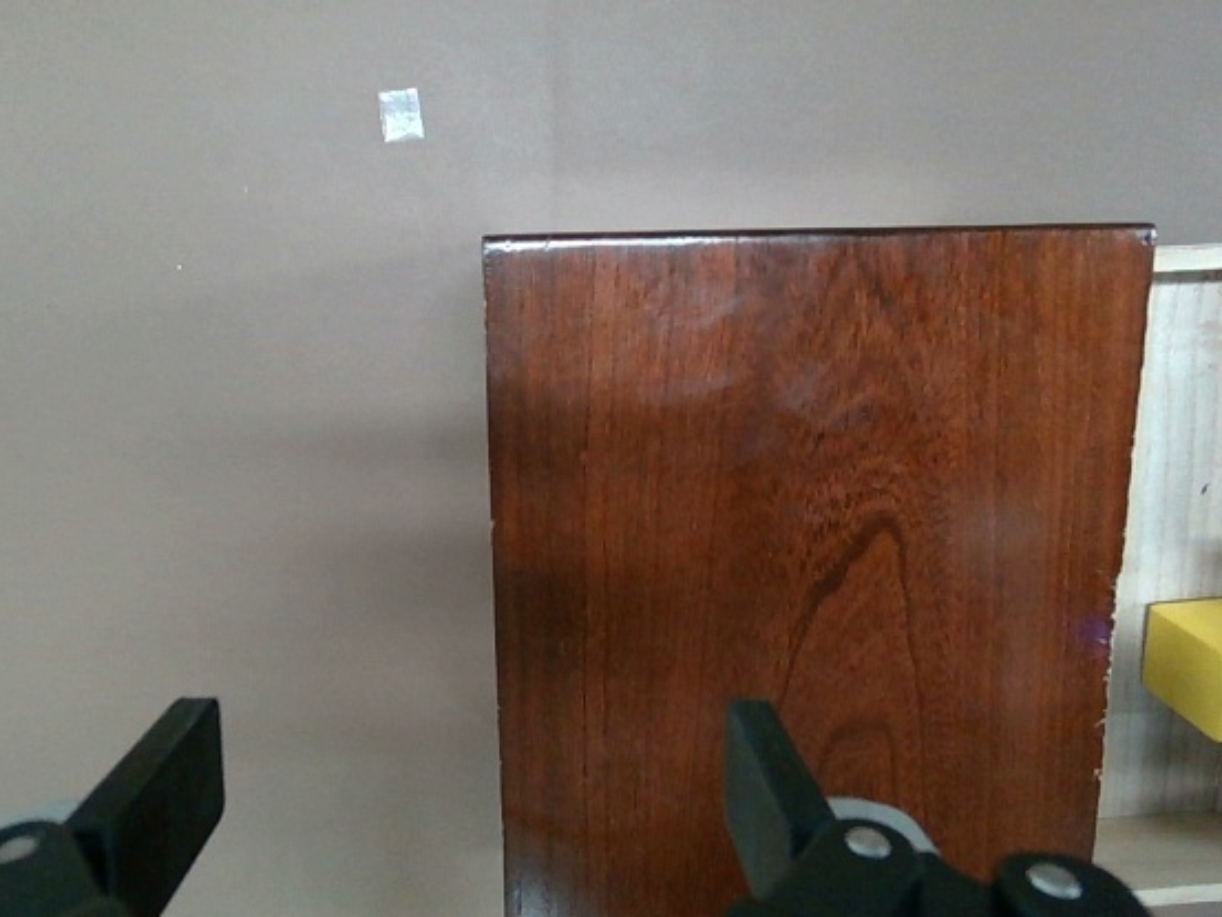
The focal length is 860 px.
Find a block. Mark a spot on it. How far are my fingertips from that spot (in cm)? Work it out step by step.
Where the fingertips would meet: pixel (474, 720), depth ≈ 16.4 cm
Block: pixel (1189, 666), depth ≈ 41.8 cm
Ahead = object depth - fingertip depth = 41.8 - 16.4 = 25.4 cm
Right of the fingertips ≈ 33.6 cm
Down from the fingertips ≈ 7.1 cm
Straight-line distance = √(ahead² + right² + down²) = √(25.4² + 33.6² + 7.1²) = 42.7 cm
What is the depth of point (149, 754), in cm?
12.9
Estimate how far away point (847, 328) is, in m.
0.33
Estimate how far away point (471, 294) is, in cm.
52.8
